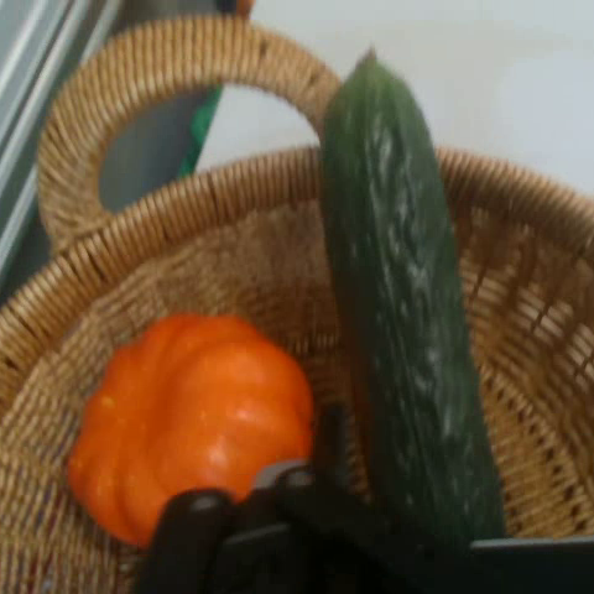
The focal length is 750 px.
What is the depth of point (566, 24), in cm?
35.7
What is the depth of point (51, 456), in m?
0.24
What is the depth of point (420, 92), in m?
0.35
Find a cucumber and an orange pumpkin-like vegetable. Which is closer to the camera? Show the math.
Cucumber: at (410, 358), depth ≈ 15.1 cm
Orange pumpkin-like vegetable: at (189, 421), depth ≈ 20.8 cm
Comparison: 15.1 < 20.8
Closer to the camera: cucumber
